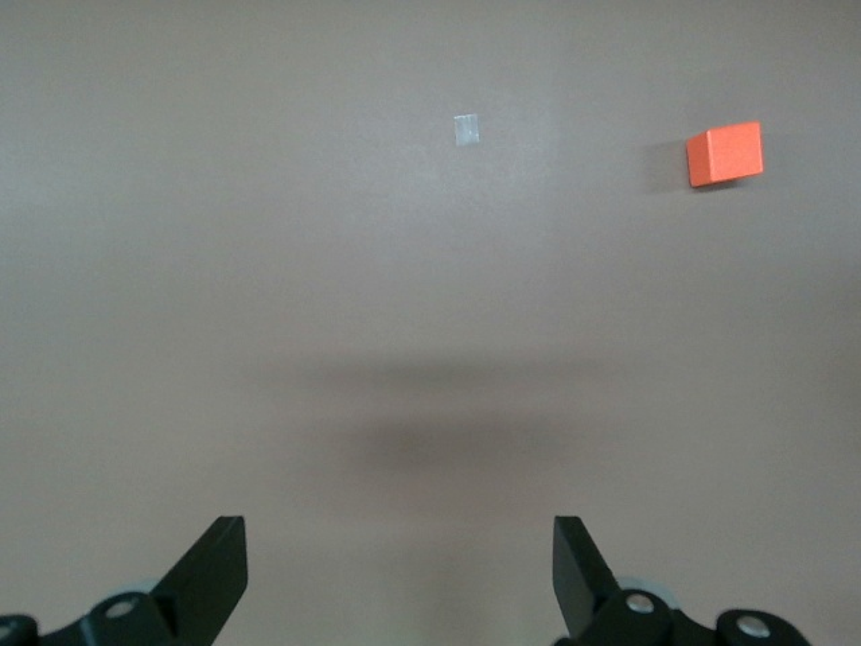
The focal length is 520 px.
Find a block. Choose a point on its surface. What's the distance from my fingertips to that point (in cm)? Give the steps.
Where the fingertips would meet: pixel (402, 526), depth ≈ 16.4 cm
Block: pixel (724, 154), depth ≈ 49.9 cm
Forward = object depth - fingertip depth = 49.9 - 16.4 = 33.5 cm
Right of the fingertips ≈ 29.0 cm
Down from the fingertips ≈ -23.1 cm
Distance = sqrt(forward^2 + right^2 + down^2) = sqrt(33.5^2 + 29.0^2 + (-23.1)^2) = 50.0 cm
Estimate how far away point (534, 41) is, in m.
0.53
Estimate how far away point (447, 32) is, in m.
0.54
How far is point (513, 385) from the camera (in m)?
0.59
